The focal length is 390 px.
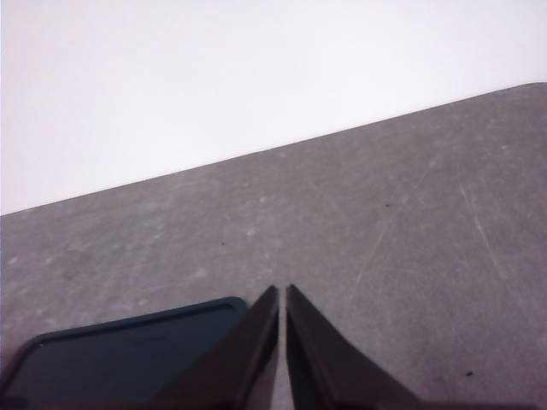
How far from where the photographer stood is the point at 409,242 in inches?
17.12

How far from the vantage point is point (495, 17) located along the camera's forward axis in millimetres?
653

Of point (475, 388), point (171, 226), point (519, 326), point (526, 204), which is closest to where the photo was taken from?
point (475, 388)

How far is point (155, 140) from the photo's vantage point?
0.747 metres

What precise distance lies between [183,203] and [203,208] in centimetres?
5.3

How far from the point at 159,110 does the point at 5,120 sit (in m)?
0.284

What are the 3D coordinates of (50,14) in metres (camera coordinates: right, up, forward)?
(-0.372, 0.308, 0.626)

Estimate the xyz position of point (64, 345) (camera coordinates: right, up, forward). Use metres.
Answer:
(-0.236, -0.154, 0.423)

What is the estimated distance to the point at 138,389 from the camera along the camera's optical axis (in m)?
0.347

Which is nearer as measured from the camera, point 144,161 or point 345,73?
point 345,73

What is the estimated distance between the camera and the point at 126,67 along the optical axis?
0.675 meters

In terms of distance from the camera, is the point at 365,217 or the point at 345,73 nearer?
the point at 365,217

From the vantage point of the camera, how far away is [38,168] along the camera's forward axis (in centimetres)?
76.9

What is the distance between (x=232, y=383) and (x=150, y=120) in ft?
2.364

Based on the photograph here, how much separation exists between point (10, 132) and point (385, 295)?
737 millimetres

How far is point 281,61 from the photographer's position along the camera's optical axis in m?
0.678

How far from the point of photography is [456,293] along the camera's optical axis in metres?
0.361

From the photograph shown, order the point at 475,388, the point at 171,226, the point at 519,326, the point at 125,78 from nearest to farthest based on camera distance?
the point at 475,388 → the point at 519,326 → the point at 171,226 → the point at 125,78

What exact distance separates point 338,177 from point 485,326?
1.058 feet

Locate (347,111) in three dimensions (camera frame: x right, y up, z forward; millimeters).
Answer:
(125, 175, 730)

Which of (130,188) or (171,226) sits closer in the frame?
(171,226)

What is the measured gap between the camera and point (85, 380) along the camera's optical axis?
1.219 ft

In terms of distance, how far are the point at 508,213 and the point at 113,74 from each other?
25.39 inches
